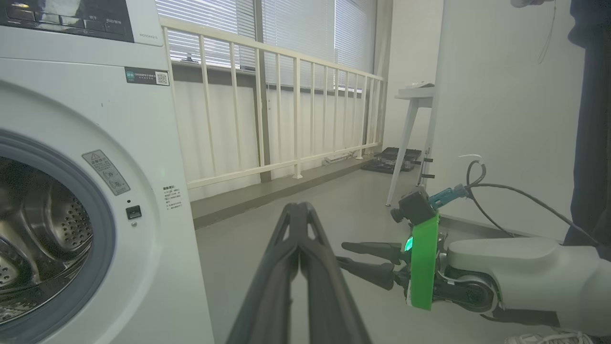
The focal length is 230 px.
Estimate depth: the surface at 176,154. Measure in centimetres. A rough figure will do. 43 cm or so.
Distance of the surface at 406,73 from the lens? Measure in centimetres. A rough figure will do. Depth: 237 cm.
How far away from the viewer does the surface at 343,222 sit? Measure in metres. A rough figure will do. Its depth is about 1.29 m.
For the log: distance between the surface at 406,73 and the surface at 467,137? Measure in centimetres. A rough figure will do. About 146 cm.
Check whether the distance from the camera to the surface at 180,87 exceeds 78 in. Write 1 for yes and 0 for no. 0
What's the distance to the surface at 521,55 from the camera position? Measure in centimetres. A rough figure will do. Roughly 96 cm from the viewpoint.
